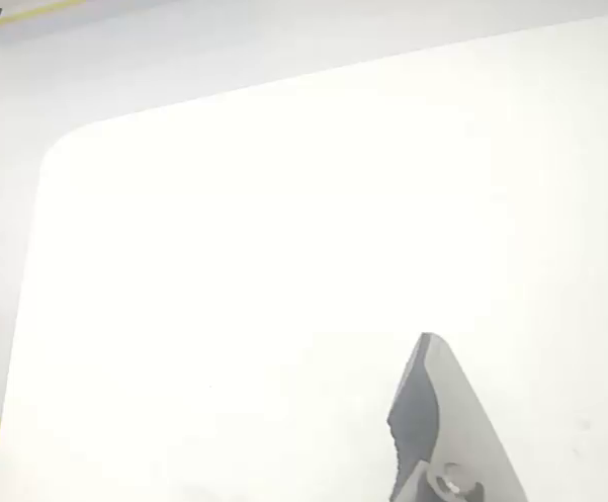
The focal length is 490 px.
**Checking: how far is the surface at 461,257 from my camera right now? I need it in centimetres.**
33.0 cm

**Give me the depth of the surface at 280,221. I need it in centimetres.**
35.7 cm

**Estimate the true distance between the surface at 461,257 and the surface at 347,471. I need it in centimetres.**
15.6 cm

**What's the camera depth reading for the surface at 347,471? I need it in centimetres.**
23.5 cm

**Say the depth of the surface at 190,493. I need it in centimetres.**
22.4 cm

